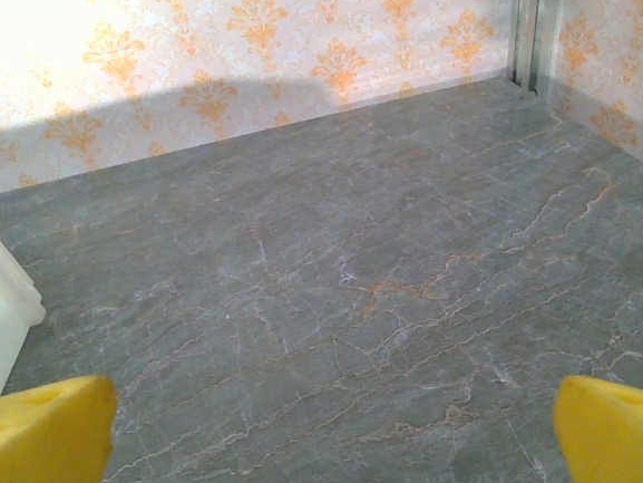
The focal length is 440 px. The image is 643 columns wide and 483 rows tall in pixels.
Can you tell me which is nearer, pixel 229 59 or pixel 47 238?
pixel 47 238

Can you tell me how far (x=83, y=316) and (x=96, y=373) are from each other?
53mm

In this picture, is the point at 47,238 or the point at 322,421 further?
the point at 47,238

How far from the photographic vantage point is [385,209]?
0.307 meters

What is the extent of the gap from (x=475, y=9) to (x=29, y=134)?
1.578 ft

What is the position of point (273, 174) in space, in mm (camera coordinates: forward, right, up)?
(375, -41, 58)

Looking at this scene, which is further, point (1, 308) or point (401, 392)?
point (1, 308)

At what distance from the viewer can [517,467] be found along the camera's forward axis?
0.534 ft

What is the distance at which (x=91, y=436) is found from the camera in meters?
0.087

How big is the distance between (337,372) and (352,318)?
3.4 cm

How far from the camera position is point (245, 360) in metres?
0.226

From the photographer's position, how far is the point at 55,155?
0.466 m

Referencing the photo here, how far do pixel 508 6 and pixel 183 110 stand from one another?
0.363 meters

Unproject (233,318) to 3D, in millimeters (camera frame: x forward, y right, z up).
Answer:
(252, -50, -44)

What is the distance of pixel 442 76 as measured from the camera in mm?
483

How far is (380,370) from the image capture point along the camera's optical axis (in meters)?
0.207

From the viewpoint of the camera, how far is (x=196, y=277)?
286 millimetres

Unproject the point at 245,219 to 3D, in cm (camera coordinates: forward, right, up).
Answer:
(32.9, -5.7, 1.7)

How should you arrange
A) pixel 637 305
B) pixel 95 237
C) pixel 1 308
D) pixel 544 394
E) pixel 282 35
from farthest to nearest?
pixel 282 35 > pixel 95 237 > pixel 1 308 > pixel 637 305 > pixel 544 394

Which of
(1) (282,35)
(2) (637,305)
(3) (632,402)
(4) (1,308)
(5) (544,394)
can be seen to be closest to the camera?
(3) (632,402)

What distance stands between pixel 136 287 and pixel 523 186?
0.890 feet

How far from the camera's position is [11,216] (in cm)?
40.3

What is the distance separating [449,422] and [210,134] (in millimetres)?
396
